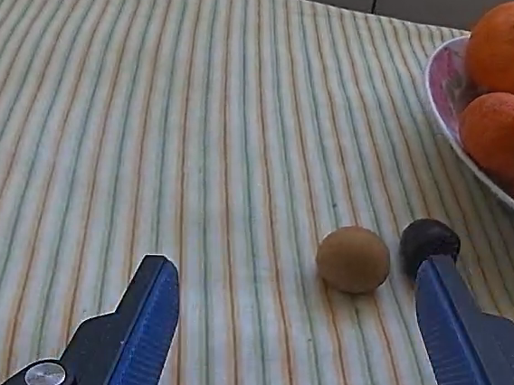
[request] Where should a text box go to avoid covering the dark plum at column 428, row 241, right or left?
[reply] Left
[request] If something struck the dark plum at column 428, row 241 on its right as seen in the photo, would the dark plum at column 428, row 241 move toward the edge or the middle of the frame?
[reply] The middle
